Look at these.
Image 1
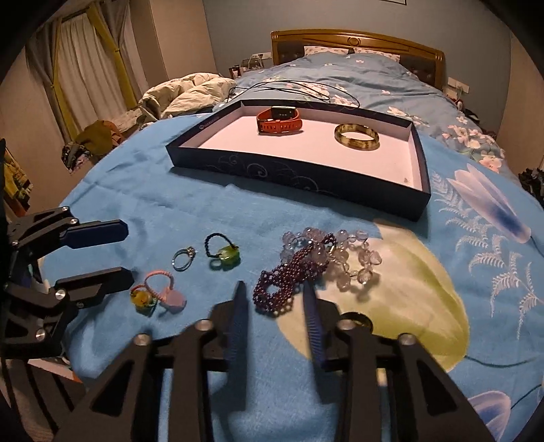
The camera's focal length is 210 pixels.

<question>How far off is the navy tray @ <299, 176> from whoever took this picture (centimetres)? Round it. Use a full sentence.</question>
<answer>The estimated depth of the navy tray @ <299, 176> from the camera is 18 centimetres.</answer>
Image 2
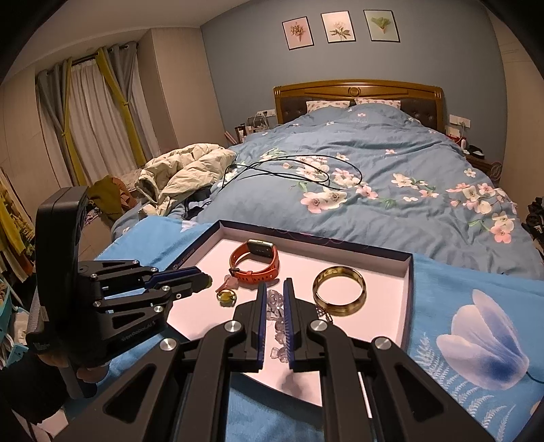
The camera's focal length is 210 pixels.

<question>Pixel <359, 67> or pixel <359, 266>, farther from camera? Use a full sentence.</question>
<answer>In this photo, of pixel <359, 67> and pixel <359, 266>, the more distant one is pixel <359, 67>.</answer>
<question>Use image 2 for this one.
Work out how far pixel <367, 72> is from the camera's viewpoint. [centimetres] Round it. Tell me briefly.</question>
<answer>The range from the camera to pixel <367, 72> is 143 centimetres.</answer>
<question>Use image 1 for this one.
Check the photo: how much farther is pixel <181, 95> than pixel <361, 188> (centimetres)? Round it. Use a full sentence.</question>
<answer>From the viewpoint, pixel <181, 95> is farther than pixel <361, 188> by approximately 53 centimetres.</answer>
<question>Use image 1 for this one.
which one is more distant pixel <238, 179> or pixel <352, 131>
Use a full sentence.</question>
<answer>In terms of distance to the camera, between pixel <238, 179> and pixel <352, 131> the larger belongs to pixel <352, 131>.</answer>
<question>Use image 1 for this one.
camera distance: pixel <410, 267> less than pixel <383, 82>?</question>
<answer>yes</answer>
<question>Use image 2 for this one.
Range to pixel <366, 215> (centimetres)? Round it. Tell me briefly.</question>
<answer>Pixel <366, 215> lies at roughly 48 centimetres from the camera.</answer>
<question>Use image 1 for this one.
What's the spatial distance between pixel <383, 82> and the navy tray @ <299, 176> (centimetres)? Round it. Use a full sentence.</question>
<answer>In the real scene, pixel <383, 82> and the navy tray @ <299, 176> are separated by 123 centimetres, point to point.</answer>
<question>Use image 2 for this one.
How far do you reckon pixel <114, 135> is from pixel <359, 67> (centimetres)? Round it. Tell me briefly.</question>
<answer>The straight-line distance between pixel <114, 135> and pixel <359, 67> is 280 centimetres.</answer>
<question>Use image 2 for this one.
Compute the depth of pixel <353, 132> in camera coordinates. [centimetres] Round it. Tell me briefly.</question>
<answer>Pixel <353, 132> is at a depth of 103 centimetres.</answer>
